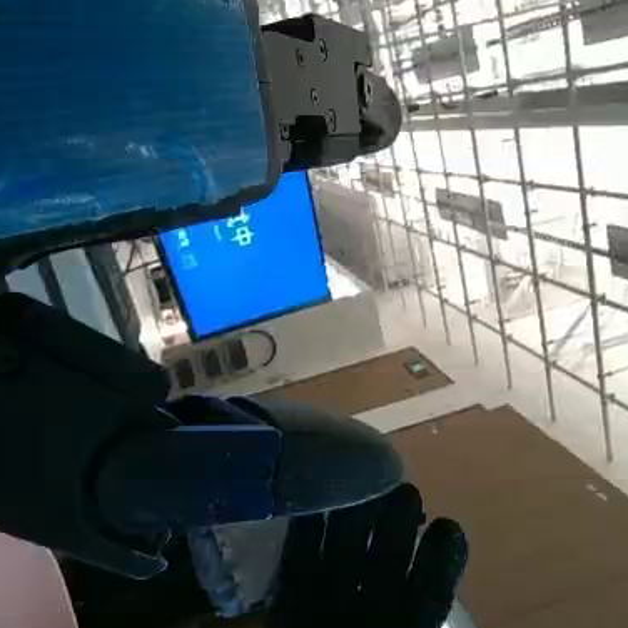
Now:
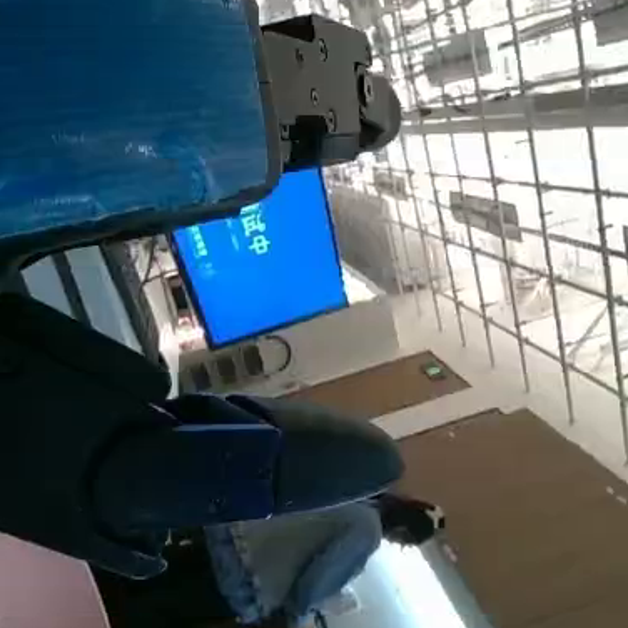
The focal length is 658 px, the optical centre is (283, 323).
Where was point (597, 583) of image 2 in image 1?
[575, 579]
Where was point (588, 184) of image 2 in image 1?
[573, 183]
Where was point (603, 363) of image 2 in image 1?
[586, 361]
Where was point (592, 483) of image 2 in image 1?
[572, 480]
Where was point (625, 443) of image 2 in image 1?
[606, 441]
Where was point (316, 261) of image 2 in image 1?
[300, 256]
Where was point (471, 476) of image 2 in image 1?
[453, 472]
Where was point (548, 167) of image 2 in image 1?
[534, 166]
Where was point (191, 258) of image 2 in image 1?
[173, 248]
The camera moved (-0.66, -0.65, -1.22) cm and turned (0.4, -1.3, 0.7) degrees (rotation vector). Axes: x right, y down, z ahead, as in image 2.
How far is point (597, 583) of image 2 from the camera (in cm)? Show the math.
Same point in image 1: (575, 579)
Lens distortion: small
Corrected for the turn = (575, 579) rotated by (-0.4, 1.3, -0.7) degrees = (597, 583)
Disparity in x = 597 - 597 = 0 px, too small to triangulate
Estimated depth ~ 254.5 cm
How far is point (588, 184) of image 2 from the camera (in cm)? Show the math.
Same point in image 1: (573, 183)
Lens distortion: small
Corrected for the turn = (573, 183) rotated by (-0.4, 1.3, -0.7) degrees = (589, 183)
Disparity in x = 589 - 588 = 1 px, too small to triangulate
Estimated depth ~ 337.8 cm
